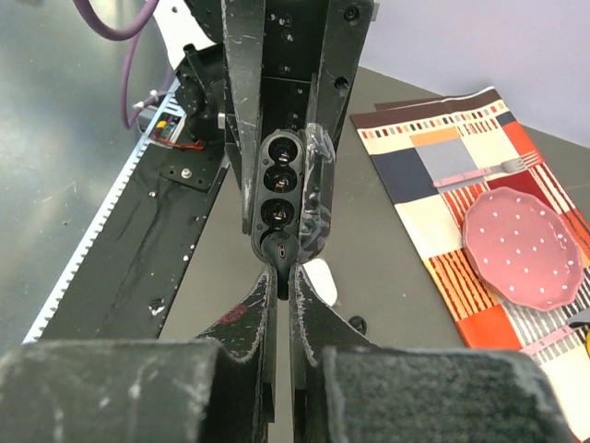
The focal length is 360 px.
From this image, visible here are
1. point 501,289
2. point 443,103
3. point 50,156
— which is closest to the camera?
point 50,156

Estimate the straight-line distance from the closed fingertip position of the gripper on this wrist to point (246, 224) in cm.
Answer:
4.7

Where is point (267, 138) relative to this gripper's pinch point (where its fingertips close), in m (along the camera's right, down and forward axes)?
(-0.010, -0.063, 0.033)

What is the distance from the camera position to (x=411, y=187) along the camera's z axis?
57.0 cm

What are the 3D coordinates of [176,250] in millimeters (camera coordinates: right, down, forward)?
(-149, 33, 456)

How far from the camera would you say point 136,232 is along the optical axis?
0.452 m

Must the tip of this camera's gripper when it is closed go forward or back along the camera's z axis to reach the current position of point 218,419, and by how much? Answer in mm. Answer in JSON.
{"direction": "back", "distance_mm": 116}

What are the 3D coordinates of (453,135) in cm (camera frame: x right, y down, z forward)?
(28.0, -15.8, 63.6)

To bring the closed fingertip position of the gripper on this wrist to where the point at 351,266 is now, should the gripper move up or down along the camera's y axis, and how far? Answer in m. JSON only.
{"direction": "down", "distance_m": 0.037}

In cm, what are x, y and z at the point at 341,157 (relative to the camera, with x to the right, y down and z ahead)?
(7.3, -10.5, 56.9)

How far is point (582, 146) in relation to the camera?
27.49 inches

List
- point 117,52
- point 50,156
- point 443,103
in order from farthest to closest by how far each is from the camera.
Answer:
point 443,103 → point 117,52 → point 50,156

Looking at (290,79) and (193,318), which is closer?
(290,79)

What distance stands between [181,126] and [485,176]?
0.501 m

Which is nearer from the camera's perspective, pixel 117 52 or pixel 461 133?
pixel 117 52

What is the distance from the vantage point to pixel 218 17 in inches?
11.77

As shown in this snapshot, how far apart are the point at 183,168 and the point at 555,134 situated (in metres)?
0.749

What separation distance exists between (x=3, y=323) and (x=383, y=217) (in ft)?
1.599

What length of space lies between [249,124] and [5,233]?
403 mm

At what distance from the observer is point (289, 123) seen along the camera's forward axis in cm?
22.3

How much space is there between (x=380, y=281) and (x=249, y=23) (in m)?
0.391

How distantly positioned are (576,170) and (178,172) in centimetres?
70.7

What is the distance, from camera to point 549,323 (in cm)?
51.5

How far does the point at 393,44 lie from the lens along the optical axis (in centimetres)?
67.7

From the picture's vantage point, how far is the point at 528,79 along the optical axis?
0.667 metres

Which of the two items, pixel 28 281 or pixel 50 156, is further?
pixel 50 156

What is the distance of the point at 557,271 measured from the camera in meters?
0.545
